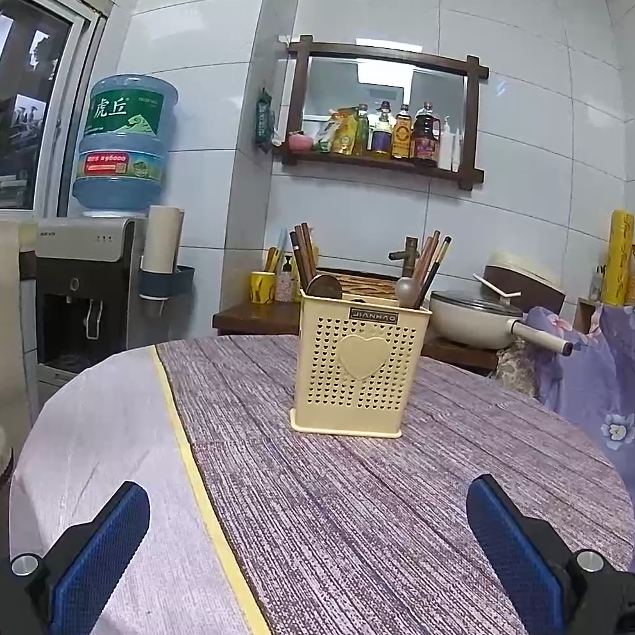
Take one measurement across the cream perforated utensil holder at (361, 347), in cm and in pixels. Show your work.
Physical size ≈ 13.2 cm
Edges: (298, 359), (415, 371)
Size in the image = √((415 - 298)² + (371 - 359)²) = 118 px
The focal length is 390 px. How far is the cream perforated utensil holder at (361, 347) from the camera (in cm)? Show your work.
Distance = focal length · physical size / size in the image = 390 · 13.2 / 118 = 43.6 cm
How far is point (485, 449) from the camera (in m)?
0.445
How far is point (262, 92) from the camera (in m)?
1.047
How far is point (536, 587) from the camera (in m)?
0.064
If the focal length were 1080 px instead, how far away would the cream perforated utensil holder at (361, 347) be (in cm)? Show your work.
Distance = focal length · physical size / size in the image = 1080 · 13.2 / 118 = 120.8 cm
